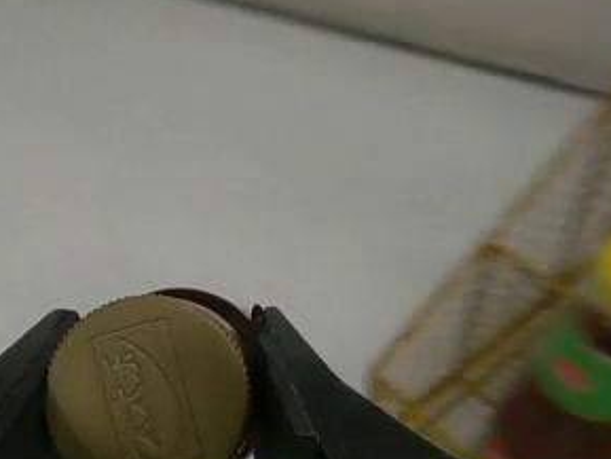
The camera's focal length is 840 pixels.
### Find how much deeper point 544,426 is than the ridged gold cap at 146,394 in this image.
About 0.229 m.

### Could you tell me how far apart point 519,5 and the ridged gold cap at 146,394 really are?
approx 0.631 m

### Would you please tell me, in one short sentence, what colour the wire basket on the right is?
The wire basket is gold.

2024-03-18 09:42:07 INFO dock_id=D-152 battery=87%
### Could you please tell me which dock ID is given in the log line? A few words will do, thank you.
Dock D-152

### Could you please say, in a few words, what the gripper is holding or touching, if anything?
A bottle or jar with a gold lid

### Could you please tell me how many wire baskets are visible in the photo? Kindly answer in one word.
One

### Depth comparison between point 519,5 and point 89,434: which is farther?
That would be point 519,5.

